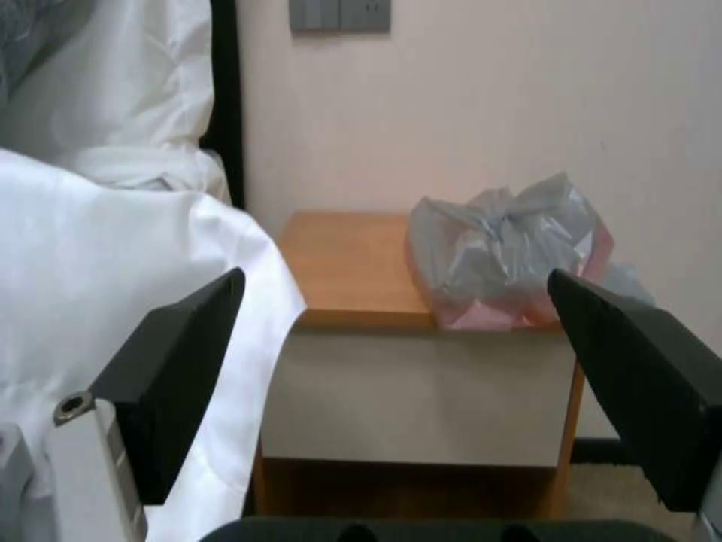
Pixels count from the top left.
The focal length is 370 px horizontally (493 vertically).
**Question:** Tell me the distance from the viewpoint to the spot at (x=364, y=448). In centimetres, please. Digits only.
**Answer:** 44.0

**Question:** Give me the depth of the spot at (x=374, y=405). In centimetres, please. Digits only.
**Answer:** 42.3

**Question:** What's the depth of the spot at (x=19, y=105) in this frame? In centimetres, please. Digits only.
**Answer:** 39.0

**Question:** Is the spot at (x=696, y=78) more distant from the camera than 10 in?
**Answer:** Yes.

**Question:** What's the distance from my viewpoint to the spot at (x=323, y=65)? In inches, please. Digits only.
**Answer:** 25.4

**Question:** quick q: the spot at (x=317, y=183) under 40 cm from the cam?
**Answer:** No.

